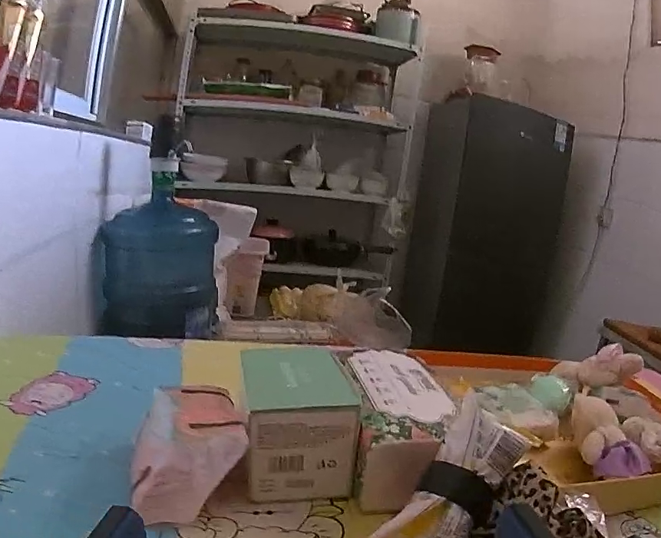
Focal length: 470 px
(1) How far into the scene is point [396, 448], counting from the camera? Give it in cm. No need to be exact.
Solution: 25 cm
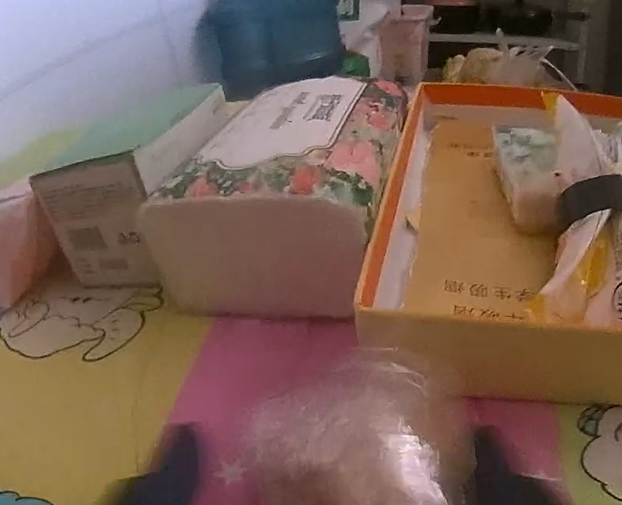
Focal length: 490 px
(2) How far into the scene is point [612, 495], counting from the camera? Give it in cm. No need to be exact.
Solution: 10 cm
